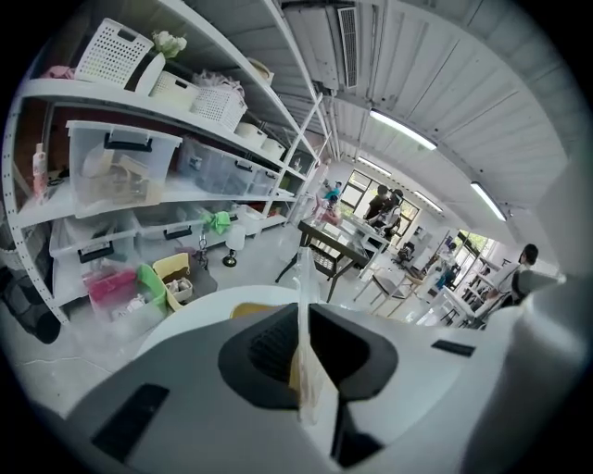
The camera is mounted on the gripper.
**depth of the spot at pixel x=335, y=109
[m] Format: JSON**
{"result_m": 2.50}

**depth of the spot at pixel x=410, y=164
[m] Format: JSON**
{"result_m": 2.98}

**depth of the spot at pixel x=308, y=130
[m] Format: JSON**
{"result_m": 2.13}

